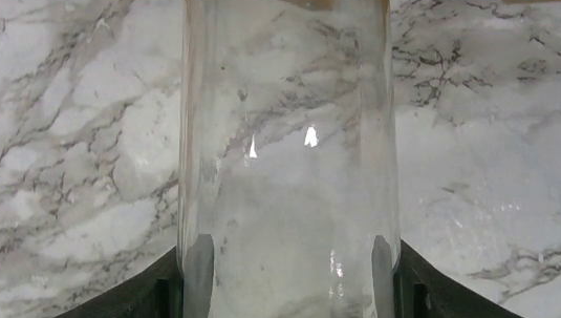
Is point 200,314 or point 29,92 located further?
point 29,92

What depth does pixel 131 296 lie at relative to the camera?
9.6 centimetres

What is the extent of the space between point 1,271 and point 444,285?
27.2 cm

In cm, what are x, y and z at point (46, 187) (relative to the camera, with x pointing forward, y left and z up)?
(26.7, 13.3, -1.7)

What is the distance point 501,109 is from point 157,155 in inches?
7.30

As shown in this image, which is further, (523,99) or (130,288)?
(523,99)

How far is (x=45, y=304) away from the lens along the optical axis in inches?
10.79

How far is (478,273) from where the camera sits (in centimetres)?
23.7

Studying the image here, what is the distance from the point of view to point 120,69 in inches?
10.07

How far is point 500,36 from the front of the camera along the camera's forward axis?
22.7 centimetres

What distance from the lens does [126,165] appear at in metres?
0.260

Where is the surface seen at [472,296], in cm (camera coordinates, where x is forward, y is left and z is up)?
(9.1, -4.0, -2.9)

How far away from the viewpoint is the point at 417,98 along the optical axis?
0.235 m

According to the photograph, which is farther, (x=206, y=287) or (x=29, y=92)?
(x=29, y=92)

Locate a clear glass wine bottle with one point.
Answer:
(285, 144)

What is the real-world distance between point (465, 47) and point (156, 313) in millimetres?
201

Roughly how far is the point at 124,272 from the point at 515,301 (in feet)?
0.726

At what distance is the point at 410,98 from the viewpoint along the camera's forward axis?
0.235 m
